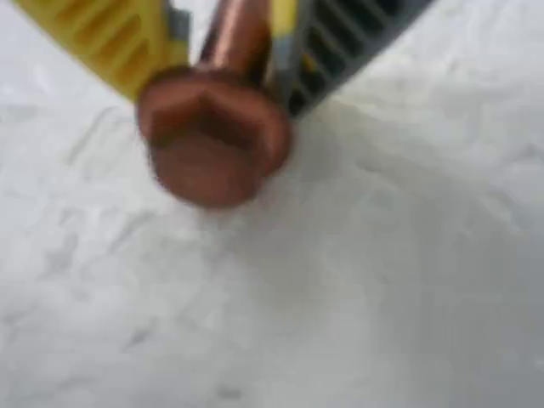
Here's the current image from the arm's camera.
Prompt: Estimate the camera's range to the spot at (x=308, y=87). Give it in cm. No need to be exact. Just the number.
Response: 9

